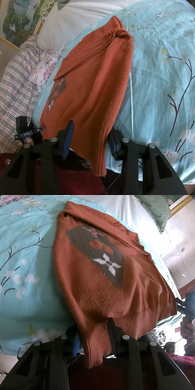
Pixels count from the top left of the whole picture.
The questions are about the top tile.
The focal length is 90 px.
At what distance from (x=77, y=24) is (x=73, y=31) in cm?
8.5

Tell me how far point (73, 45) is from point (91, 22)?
0.797 feet

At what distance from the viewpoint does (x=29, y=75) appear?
0.71m

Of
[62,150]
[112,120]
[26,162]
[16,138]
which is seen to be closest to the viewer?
[26,162]

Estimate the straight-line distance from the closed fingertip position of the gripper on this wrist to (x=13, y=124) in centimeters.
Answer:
75.5

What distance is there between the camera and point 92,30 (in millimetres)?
519

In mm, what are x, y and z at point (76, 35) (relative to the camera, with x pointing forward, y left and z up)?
(630, 165, 523)

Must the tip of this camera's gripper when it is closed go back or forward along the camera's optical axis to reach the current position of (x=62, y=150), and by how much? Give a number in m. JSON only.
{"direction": "back", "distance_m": 0.061}

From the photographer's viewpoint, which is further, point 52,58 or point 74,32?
point 52,58

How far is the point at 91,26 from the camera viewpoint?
0.53 metres

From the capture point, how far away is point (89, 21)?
503mm

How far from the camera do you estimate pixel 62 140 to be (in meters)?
0.08

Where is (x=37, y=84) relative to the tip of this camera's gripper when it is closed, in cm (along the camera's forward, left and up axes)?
(62.2, 56.3, 16.5)

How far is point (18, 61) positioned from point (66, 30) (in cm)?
55.3

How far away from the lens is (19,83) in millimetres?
604

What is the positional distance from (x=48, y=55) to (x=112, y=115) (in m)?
0.97

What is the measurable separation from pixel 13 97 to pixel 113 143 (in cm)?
85.5

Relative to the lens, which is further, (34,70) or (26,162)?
(34,70)

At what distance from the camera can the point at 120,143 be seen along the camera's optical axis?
0.08 m

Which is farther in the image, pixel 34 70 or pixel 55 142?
pixel 34 70

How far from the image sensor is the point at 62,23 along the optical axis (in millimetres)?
519

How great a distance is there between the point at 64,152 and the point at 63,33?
2.786 ft

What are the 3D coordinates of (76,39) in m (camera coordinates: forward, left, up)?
(0.642, 0.162, 0.479)

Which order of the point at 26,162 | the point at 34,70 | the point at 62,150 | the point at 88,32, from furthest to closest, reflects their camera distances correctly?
1. the point at 34,70
2. the point at 88,32
3. the point at 62,150
4. the point at 26,162

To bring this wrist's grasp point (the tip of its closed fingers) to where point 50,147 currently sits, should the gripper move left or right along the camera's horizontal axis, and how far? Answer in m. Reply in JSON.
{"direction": "left", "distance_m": 0.031}

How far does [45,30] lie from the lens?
0.57m

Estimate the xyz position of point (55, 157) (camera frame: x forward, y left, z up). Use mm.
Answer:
(61, 35, -52)
